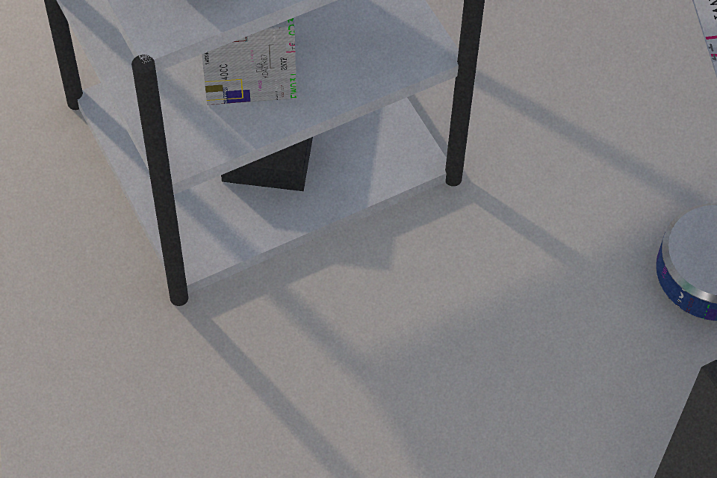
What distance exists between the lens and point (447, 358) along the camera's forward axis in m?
1.229

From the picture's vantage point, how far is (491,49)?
137.1 centimetres

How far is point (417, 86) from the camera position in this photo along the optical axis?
1173mm

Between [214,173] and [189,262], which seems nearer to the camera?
[214,173]

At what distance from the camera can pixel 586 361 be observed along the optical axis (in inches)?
48.39

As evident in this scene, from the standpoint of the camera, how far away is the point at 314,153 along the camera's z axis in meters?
1.302

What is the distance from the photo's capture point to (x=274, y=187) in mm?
1284

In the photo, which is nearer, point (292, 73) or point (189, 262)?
point (292, 73)

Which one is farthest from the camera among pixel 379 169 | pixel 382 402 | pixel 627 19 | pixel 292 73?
pixel 627 19

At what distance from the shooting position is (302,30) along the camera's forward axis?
119.0 cm

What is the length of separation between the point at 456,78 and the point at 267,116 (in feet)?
0.457

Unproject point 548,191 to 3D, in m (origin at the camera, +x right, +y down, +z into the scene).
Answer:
(0.146, -0.036, 1.303)

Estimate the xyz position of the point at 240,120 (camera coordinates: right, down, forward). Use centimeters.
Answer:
(-8.0, -8.0, 115.0)

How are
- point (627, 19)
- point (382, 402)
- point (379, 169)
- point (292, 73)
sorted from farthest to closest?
1. point (627, 19)
2. point (379, 169)
3. point (382, 402)
4. point (292, 73)

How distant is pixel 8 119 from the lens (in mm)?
1329

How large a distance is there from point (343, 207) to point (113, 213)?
0.570ft

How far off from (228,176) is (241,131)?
0.450 feet

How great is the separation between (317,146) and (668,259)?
27.9 cm

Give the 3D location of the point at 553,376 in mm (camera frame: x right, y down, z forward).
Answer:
(140, 99, 1223)

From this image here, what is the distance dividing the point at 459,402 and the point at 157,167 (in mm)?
286

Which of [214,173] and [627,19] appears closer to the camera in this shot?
[214,173]

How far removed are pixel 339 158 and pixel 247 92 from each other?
16.9 cm

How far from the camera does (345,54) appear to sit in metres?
1.180
